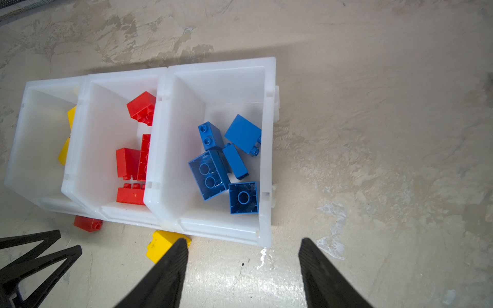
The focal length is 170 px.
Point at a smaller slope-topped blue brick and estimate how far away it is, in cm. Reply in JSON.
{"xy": [211, 136], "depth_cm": 21.2}
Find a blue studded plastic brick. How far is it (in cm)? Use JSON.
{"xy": [208, 169], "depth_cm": 20.8}
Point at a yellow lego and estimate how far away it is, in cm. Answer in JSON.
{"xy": [165, 239], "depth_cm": 22.2}
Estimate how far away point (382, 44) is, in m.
0.219
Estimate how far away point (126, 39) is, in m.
0.329
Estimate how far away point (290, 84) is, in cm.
24.1
